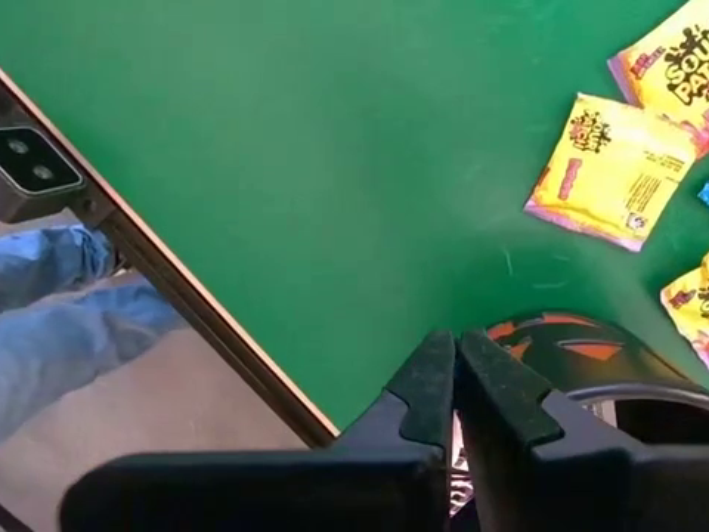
Tell me if the yellow packet near (627, 154) would slide into a 5 inches opening without touching the sides. (yes/no) Yes.
Along the viewing direction, how far away is the yellow packet near (627, 154)? In inches, please. No need to be exact. 11
